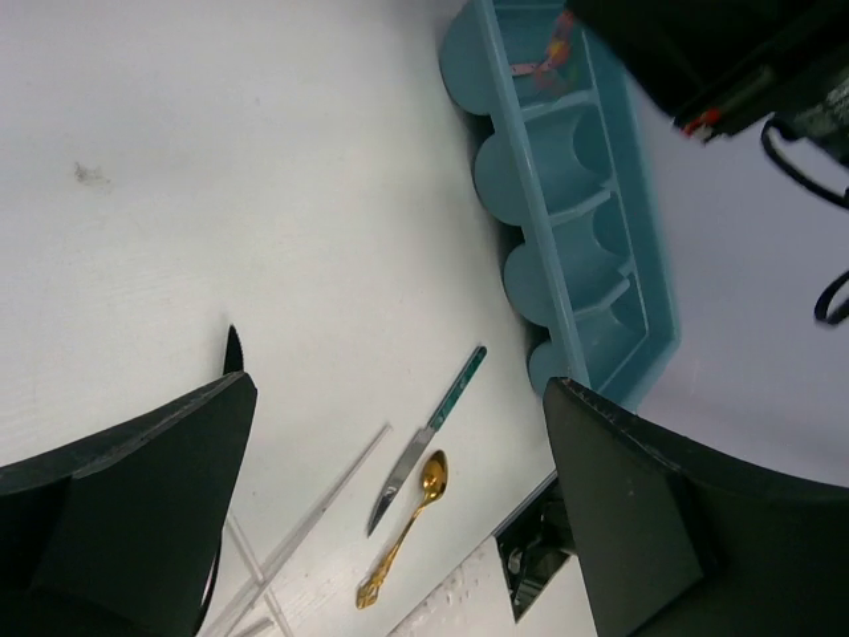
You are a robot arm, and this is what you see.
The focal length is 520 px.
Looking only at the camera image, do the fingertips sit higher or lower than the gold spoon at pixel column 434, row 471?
higher
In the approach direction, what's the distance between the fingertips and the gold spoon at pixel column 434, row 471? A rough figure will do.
roughly 0.13 m
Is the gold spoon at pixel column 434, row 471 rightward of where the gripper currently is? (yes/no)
yes
